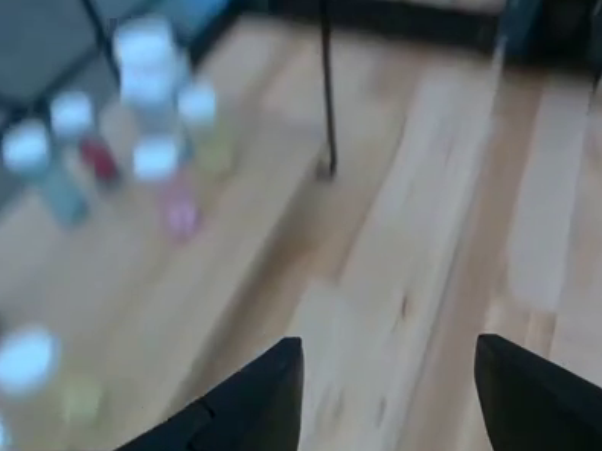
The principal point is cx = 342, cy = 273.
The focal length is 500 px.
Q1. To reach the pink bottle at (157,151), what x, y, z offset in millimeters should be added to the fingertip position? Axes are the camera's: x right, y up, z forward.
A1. (-123, 93, 191)

